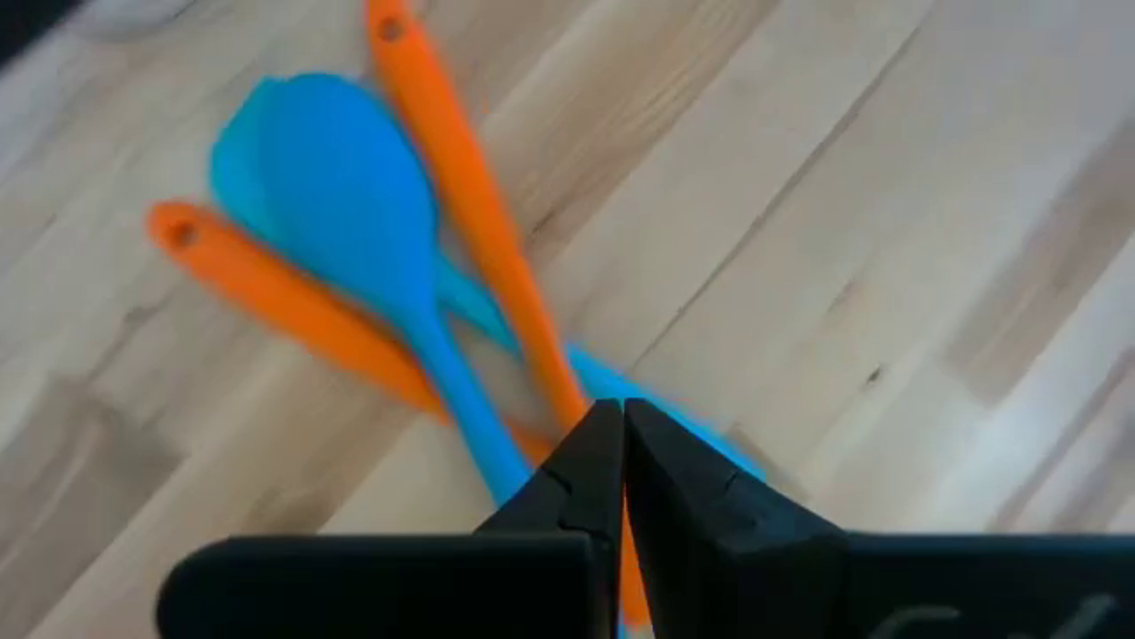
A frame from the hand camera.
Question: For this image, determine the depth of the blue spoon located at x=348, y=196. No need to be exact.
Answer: Roughly 16 centimetres.

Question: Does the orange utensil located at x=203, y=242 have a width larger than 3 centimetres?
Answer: No.

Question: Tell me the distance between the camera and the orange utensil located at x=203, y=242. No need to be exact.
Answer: Roughly 15 centimetres.

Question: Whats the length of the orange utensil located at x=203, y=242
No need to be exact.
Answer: Roughly 9 centimetres.

